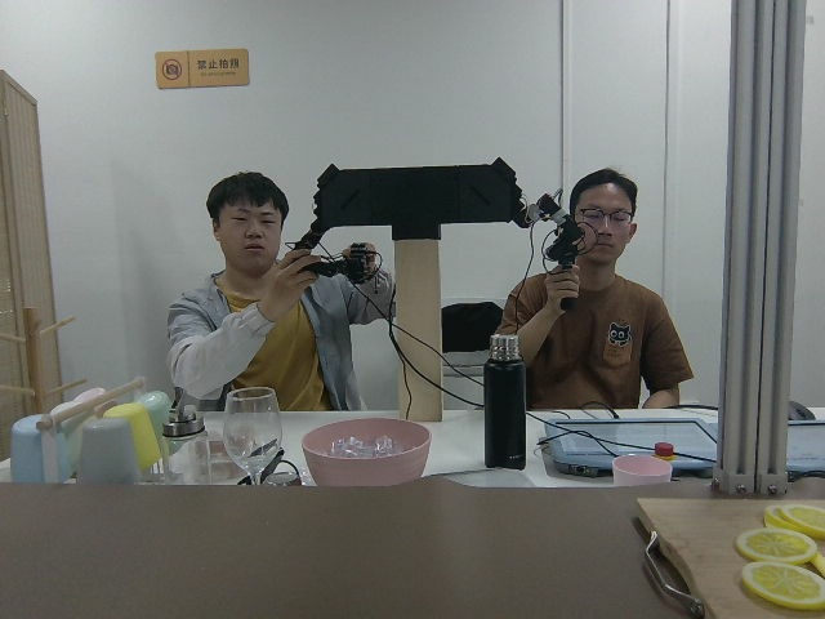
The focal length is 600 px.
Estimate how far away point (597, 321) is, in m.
1.65
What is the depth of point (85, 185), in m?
2.57
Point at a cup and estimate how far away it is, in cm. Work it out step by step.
Position in the image: (637, 470)
Edges: (612, 470), (672, 470)
Apparent size = 672 − 612 = 60 px
Physical size ≈ 8.4 cm
Distance from the camera = focal length × physical size ÷ apparent size = 600 × 8.4 ÷ 60 = 84.0 cm
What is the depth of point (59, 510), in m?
0.66
